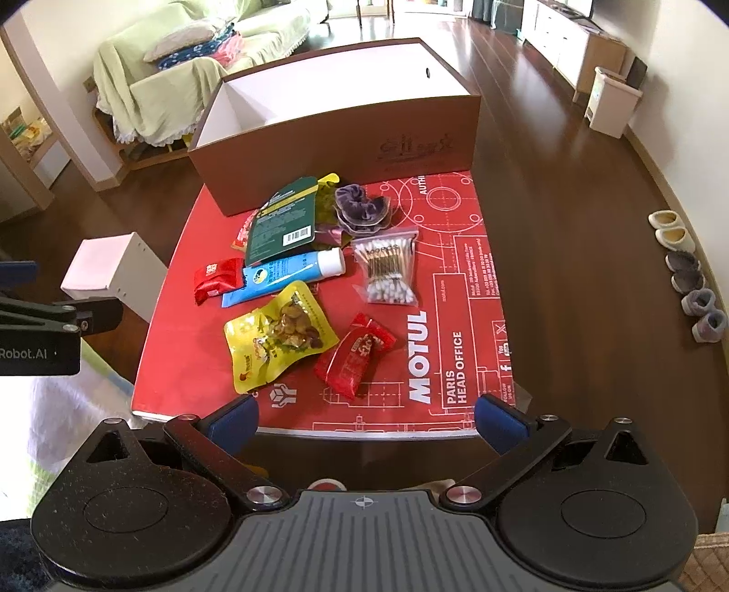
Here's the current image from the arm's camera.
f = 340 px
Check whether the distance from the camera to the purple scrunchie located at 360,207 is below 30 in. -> yep
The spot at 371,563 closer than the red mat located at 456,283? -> yep
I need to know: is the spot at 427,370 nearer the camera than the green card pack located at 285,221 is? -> yep
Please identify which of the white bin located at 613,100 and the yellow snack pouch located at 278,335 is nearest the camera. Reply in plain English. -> The yellow snack pouch.
